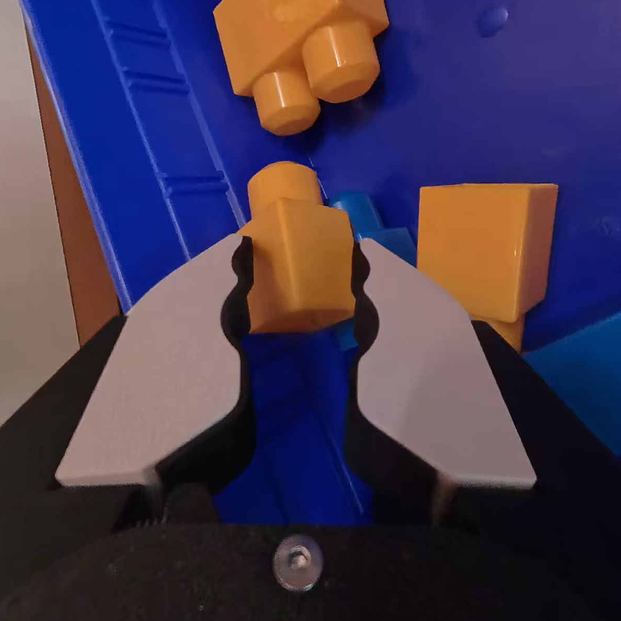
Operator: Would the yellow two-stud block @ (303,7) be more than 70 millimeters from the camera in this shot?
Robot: Yep
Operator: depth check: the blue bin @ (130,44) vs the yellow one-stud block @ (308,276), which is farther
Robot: The blue bin
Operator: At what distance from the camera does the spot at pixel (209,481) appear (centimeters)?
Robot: 7.3 centimeters
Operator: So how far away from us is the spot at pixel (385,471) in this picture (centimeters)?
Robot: 7.3 centimeters
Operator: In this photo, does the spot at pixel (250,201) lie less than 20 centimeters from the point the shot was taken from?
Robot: Yep
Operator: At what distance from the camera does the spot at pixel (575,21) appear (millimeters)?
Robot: 115 millimeters
